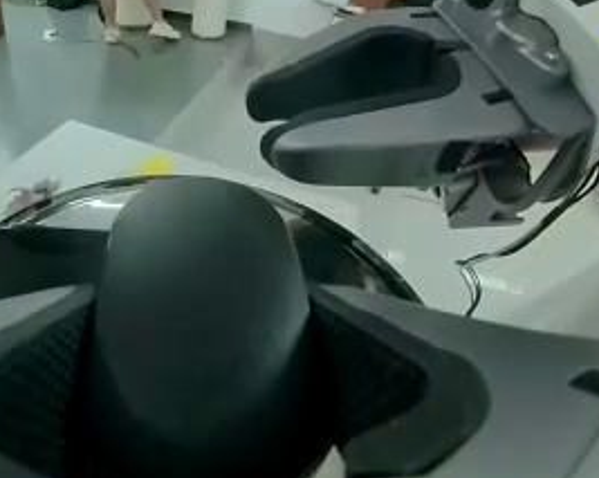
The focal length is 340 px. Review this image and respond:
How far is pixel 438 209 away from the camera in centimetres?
204.0

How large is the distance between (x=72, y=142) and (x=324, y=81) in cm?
58.4

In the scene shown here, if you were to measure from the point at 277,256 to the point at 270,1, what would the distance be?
3038mm

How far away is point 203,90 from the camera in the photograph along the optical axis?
1.80 meters

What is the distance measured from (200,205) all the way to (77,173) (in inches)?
20.02

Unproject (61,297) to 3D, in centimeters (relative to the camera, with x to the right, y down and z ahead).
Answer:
(-7.0, 2.3, 9.1)

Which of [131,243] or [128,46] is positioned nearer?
[131,243]

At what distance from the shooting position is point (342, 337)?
109 mm

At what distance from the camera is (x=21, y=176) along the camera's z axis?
440 millimetres

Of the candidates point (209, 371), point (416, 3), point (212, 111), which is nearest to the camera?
point (209, 371)

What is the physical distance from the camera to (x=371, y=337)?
98mm

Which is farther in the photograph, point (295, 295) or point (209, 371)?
point (295, 295)

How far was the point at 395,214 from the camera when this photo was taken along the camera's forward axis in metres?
1.91

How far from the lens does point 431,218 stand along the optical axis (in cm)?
197.2

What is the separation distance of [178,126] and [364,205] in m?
1.08

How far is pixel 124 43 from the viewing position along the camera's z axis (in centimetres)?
194.5

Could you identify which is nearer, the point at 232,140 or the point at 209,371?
the point at 209,371

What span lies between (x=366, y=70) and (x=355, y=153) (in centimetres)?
6.3

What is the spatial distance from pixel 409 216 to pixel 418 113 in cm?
188.3

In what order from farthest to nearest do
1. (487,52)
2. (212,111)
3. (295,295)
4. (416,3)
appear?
(212,111)
(416,3)
(487,52)
(295,295)

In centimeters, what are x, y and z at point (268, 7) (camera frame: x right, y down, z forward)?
(-17.4, -194.0, 245.7)

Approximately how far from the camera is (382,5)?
2237mm

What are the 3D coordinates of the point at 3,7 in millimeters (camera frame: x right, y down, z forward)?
(-2856, -2116, 1933)
